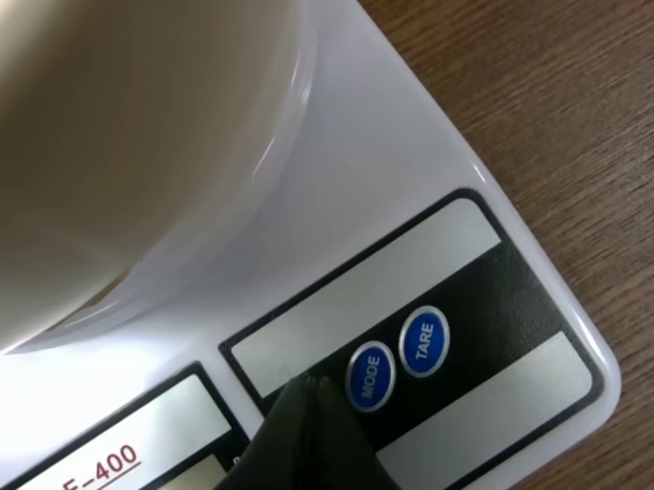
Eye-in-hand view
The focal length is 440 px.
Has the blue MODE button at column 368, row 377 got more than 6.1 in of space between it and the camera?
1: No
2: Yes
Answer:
1
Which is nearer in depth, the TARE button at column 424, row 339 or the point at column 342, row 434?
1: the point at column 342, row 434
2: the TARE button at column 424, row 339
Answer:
1
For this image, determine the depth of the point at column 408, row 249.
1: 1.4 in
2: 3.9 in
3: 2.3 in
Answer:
2
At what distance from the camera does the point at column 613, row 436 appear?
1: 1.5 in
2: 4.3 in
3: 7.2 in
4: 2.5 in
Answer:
2
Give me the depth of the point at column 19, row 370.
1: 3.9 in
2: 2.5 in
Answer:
1
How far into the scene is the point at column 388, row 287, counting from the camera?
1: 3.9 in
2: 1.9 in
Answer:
1
